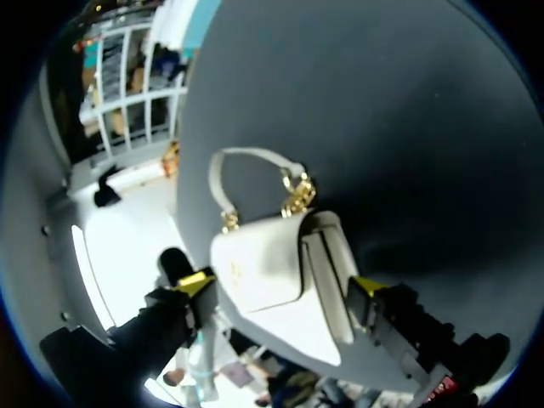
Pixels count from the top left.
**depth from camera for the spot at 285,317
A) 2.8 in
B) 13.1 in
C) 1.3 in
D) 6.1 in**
D

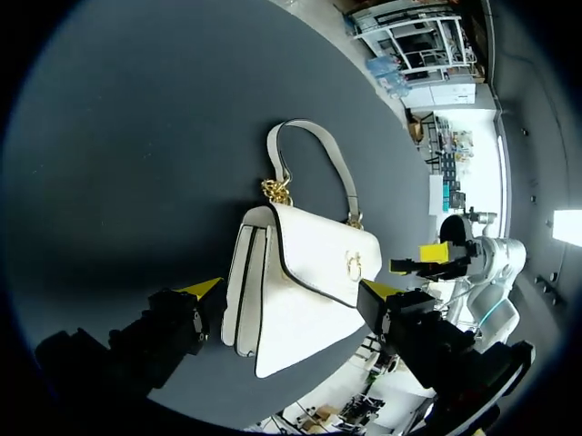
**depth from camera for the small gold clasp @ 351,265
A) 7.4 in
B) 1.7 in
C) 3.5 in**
A

